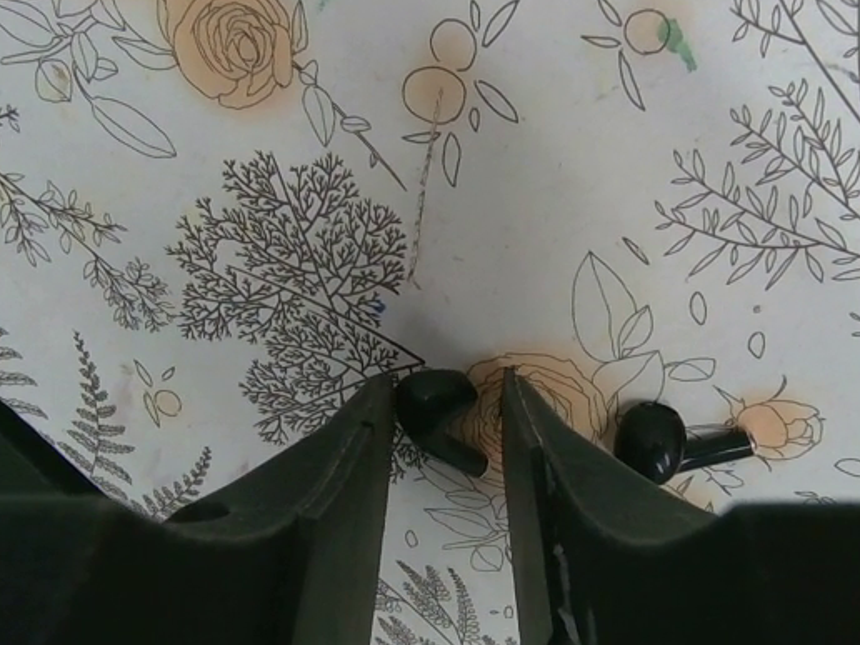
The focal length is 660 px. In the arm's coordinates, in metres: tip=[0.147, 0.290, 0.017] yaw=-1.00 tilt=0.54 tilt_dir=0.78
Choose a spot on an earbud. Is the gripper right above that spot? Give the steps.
Earbud: pixel (430, 397)
Where the gripper would land: (446, 389)
Offset right in the picture: about -0.003 m
Offset up in the picture: about -0.001 m
Picture right, in the arm's axes = (cos(yaw), sin(yaw)) = (cos(-1.00), sin(-1.00)) = (0.540, -0.841)
Picture up, in the arm's axes = (-sin(yaw), cos(yaw)) = (0.841, 0.540)
Move = offset right * picture right + offset up * picture up = -0.003 * (0.540, -0.841) + (-0.001) * (0.841, 0.540) = (-0.002, 0.002) m
Target = tip + move = (0.147, 0.290) + (-0.002, 0.002) = (0.145, 0.292) m
Distance to move = sqrt((-0.002)^2 + 0.002^2) = 0.003 m
Lined up (within 0.02 m)? 0.003 < 0.02, so yes
